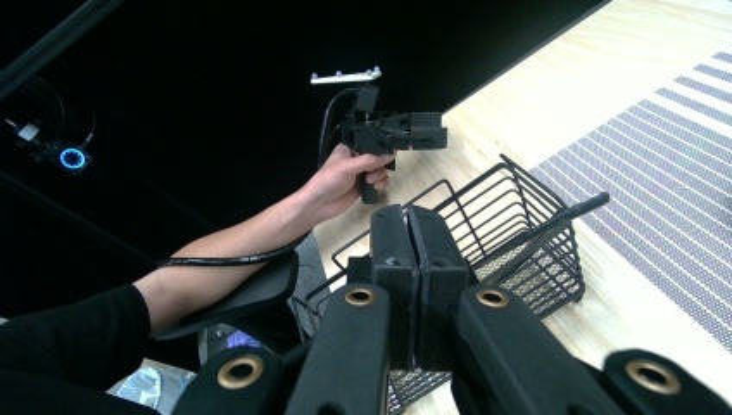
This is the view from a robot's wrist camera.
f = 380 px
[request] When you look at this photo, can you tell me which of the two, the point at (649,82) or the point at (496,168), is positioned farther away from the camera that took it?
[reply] The point at (649,82).
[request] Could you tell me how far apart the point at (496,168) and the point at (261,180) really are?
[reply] About 113.5cm.
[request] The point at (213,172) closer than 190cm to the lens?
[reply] Yes.
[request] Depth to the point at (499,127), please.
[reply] About 51.2cm.
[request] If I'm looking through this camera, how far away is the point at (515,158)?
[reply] About 46.6cm.
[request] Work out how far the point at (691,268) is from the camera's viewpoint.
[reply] About 30.5cm.
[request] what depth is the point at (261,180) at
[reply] About 133.5cm.
